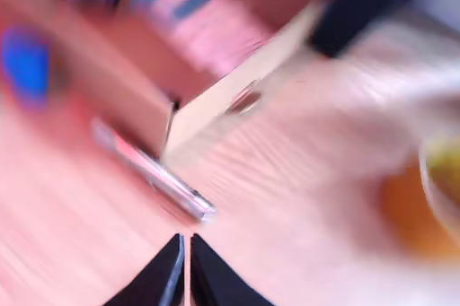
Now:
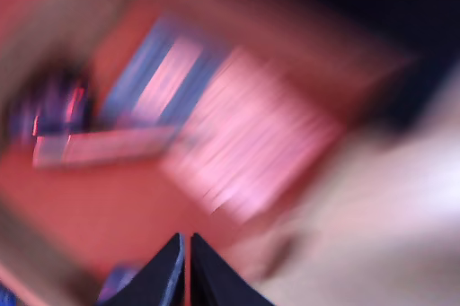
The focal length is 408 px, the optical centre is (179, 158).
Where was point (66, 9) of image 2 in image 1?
out of view
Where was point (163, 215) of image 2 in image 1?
[164, 67]
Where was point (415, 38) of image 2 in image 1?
[342, 1]
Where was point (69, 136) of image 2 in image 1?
[104, 3]
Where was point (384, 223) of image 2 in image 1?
[313, 96]
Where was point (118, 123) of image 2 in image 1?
[138, 9]
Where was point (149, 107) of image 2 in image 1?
[161, 4]
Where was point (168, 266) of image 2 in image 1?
on the gripper
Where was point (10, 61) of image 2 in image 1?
out of view
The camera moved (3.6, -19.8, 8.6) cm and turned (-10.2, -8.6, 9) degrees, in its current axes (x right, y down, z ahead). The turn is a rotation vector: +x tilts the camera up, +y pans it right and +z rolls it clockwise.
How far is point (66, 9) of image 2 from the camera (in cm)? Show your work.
In image 1: out of view, so can't triangulate
Depth ≈ 28.9 cm
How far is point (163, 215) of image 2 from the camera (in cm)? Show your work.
In image 1: (164, 67)
Lens distortion: small
Corrected for the turn = (164, 67) rotated by (10.2, 8.6, -9) degrees = (205, -15)
Disparity in y = -15 - 215 = -230 px
Pixels from centre = -15 - 158 = -173 px
Depth = (focal length * move down - pixels from centre * move ahead) / disparity = (408 * (-19.8) - (-173) * 8.6) / (-230) = (-8078.4 - (-1487.8)) / (-230) = -6590.6 / (-230) = 28.7 cm
